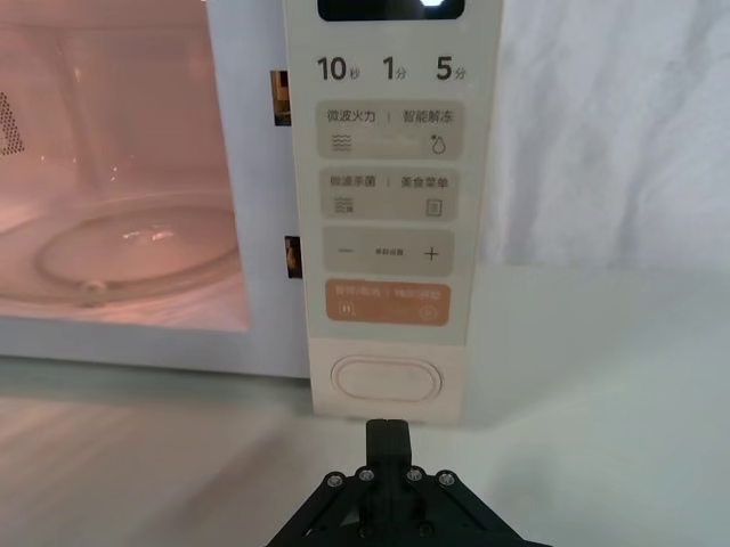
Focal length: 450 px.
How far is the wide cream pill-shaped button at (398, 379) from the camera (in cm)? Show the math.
Real size: about 5.7 cm
Edges: (331, 377), (440, 381)
Apparent size = sqrt((440 - 331)^2 + (381 - 377)^2) = 109 px
Depth = focal length * real size / apparent size = 450 * 5.7 / 109 = 23.5 cm
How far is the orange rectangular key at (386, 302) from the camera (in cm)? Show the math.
Real size: about 5.9 cm
Edges: (326, 300), (450, 305)
Apparent size = sqrt((450 - 326)^2 + (305 - 300)^2) = 124 px
Depth = focal length * real size / apparent size = 450 * 5.9 / 124 = 21.4 cm
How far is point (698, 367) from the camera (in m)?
0.312
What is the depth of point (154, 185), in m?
0.524
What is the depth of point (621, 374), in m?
0.305
